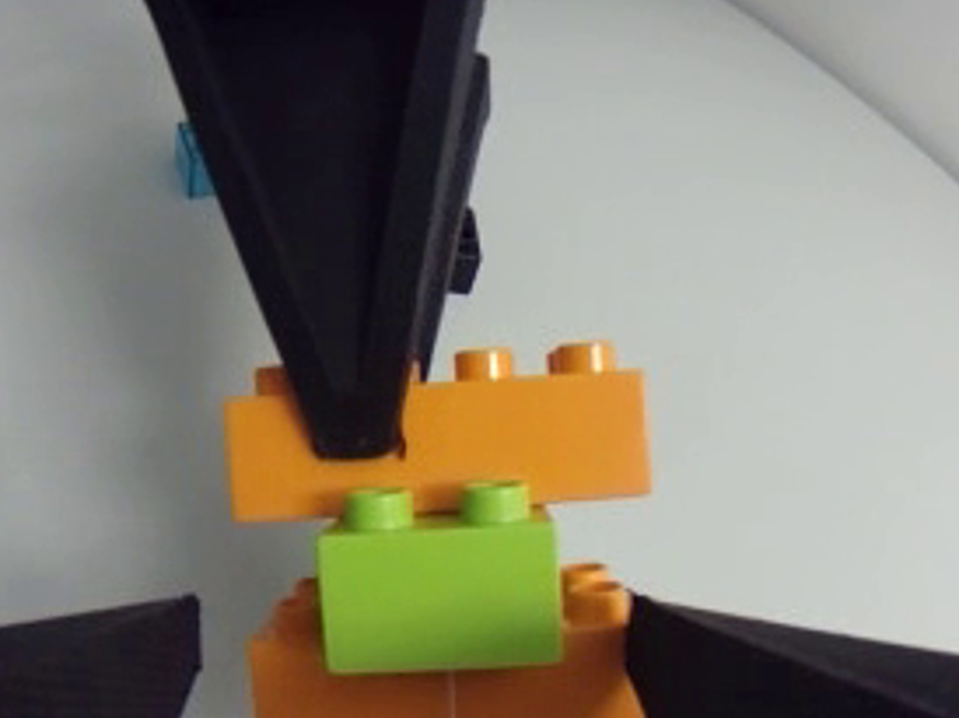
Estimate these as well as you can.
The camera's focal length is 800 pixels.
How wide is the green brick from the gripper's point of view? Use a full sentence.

A grasp on the green brick requires a jaw opening of about 21 millimetres.

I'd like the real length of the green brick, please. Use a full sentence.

The estimate for the length of the green brick is 33 millimetres.

